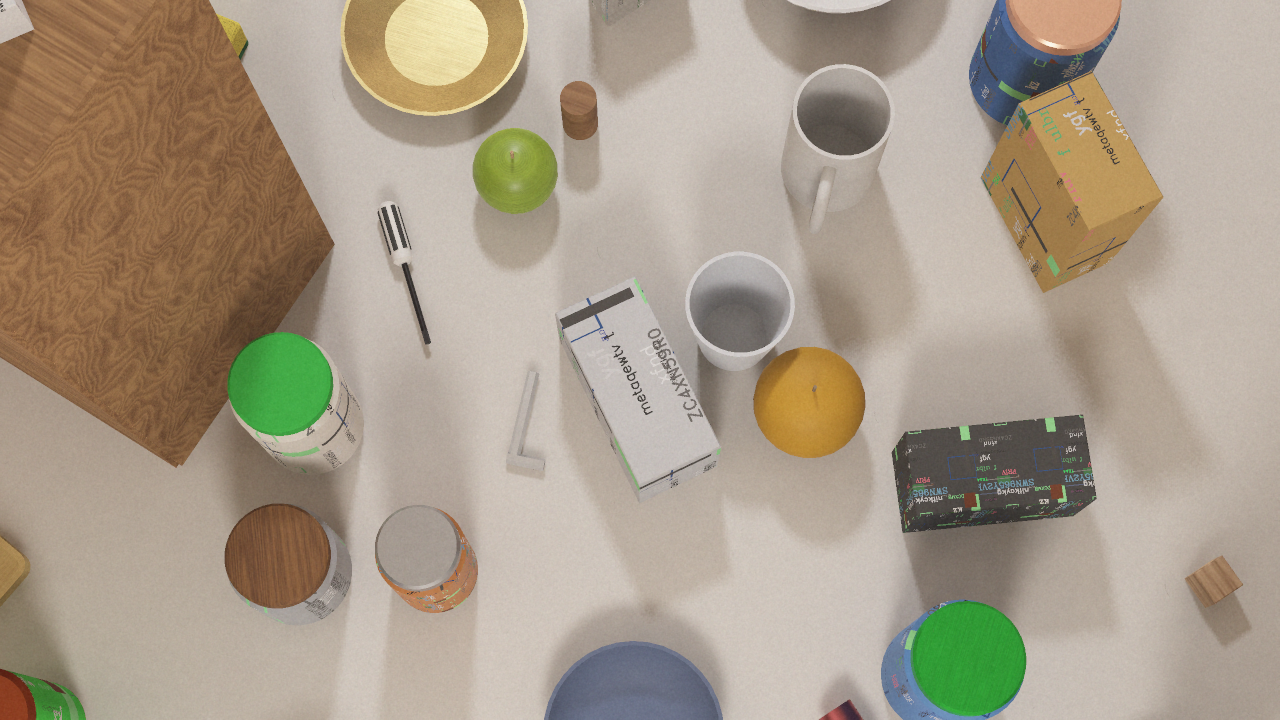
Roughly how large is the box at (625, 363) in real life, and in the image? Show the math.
Real span ~ 14.8 cm
Edges: (593, 296), (683, 481)
Apparent span = sqrt((683 - 593)**2 + (481 - 296)**2) = 206 px
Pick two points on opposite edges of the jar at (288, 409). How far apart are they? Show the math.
Real span ~ 7.4 cm
Edges: (257, 441), (334, 364)
Apparent span = sqrt((334 - 257)**2 + (441 - 364)**2) = 109 px
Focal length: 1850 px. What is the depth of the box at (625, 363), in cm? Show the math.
Depth = focal length * real span / apparent span = 1850 * 14.8 / 206 = 132.9 cm
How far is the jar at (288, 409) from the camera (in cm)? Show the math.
Depth = focal length * real span / apparent span = 1850 * 7.4 / 109 = 125.6 cm
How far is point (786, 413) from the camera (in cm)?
130.9
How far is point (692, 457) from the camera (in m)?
1.30
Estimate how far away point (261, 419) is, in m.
1.23
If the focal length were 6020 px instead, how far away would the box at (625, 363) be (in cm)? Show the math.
Depth = focal length * real span / apparent span = 6020 * 14.8 / 206 = 432.5 cm
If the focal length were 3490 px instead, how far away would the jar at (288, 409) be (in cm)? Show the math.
Depth = focal length * real span / apparent span = 3490 * 7.4 / 109 = 236.9 cm
